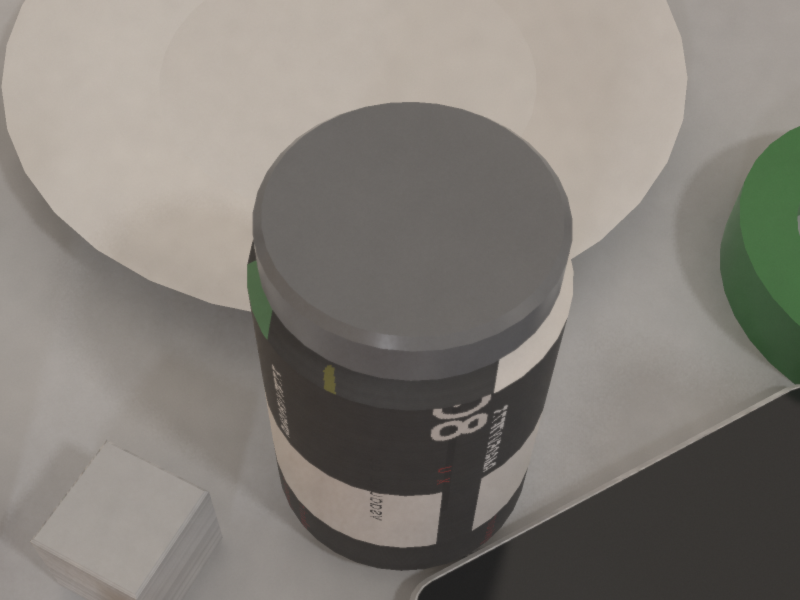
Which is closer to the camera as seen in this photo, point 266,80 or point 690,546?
point 690,546

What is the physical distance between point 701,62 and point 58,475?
28.2 cm

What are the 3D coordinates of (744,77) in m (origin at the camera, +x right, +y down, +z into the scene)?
(0.134, -0.086, 0.412)

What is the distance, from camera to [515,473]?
271mm

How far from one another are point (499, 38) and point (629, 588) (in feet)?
0.733

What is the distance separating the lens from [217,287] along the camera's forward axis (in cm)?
32.8

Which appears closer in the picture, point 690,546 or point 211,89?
point 690,546

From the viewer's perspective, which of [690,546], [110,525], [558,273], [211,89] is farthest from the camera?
[211,89]

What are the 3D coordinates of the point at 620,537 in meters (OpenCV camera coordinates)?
(0.061, 0.066, 0.294)

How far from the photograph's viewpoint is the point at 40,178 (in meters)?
0.351

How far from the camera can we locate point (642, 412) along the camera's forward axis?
327 millimetres

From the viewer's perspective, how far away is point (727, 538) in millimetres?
295

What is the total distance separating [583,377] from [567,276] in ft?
0.344

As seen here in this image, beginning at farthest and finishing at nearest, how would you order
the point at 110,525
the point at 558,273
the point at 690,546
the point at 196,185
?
the point at 196,185 > the point at 690,546 > the point at 110,525 > the point at 558,273

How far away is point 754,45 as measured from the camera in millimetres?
423

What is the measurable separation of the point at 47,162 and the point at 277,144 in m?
0.079

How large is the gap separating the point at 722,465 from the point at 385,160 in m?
0.147

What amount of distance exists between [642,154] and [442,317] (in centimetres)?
18.3

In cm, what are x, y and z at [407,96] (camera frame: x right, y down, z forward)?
(0.3, -7.6, 39.7)

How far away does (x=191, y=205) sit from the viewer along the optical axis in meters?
0.358

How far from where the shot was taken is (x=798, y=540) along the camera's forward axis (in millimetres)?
295

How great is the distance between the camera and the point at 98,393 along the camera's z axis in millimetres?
327

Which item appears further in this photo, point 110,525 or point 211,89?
point 211,89
